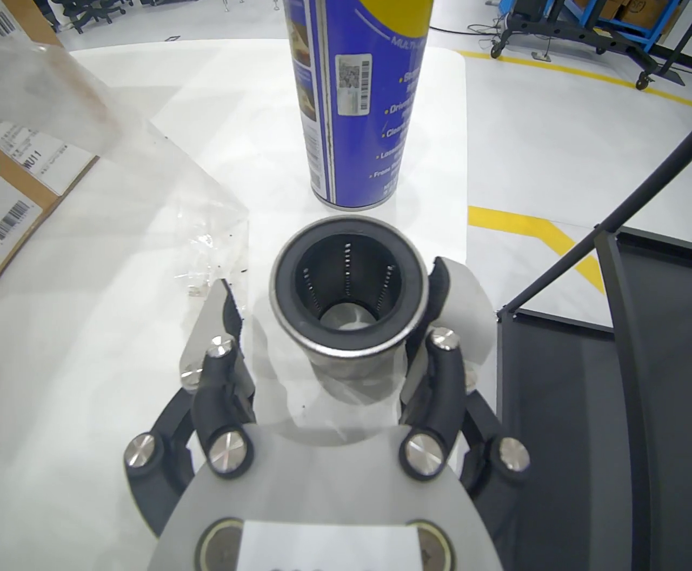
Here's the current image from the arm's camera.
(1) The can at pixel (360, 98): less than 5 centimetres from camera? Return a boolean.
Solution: False
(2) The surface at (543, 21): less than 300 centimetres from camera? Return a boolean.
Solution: True
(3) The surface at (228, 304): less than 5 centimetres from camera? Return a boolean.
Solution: False
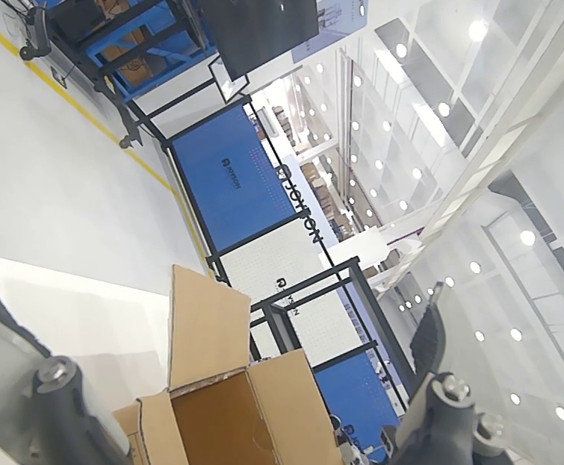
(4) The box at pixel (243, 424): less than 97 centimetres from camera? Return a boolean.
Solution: True
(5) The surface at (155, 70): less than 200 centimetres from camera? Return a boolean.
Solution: False
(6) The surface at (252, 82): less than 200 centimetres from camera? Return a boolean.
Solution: False
